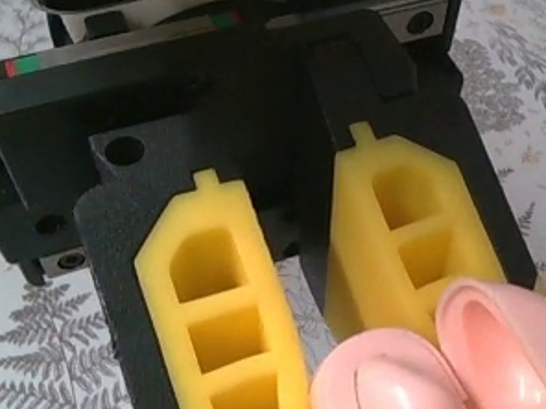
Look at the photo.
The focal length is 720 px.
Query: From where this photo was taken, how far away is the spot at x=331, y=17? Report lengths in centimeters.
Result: Approximately 13.1 cm.
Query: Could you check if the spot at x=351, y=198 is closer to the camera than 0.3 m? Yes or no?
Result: Yes.
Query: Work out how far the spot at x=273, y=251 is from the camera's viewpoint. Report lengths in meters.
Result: Approximately 0.173 m.
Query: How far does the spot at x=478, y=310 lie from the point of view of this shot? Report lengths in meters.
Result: Approximately 0.098 m.
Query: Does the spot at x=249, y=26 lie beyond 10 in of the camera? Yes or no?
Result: No.
